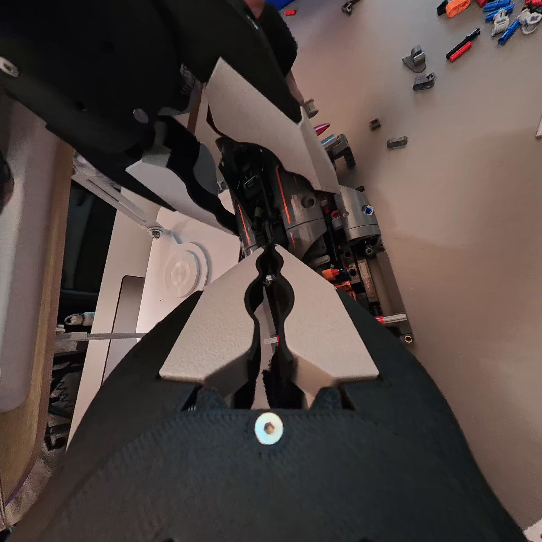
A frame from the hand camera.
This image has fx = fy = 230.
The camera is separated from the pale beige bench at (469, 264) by 17 cm.
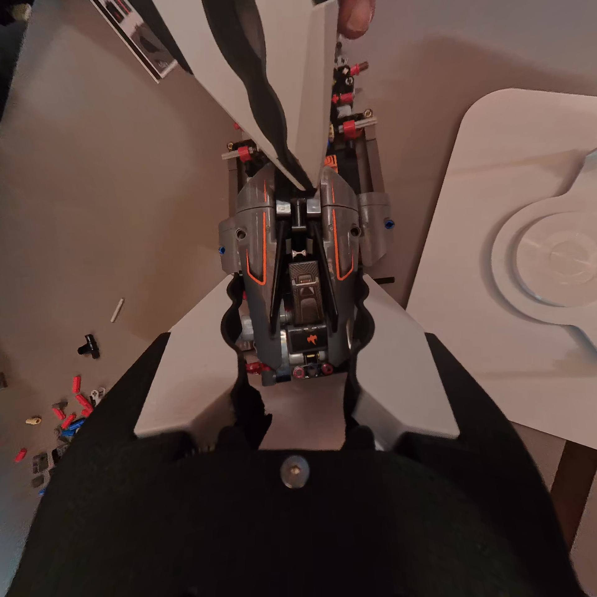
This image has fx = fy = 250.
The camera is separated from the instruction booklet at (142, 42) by 25 cm.
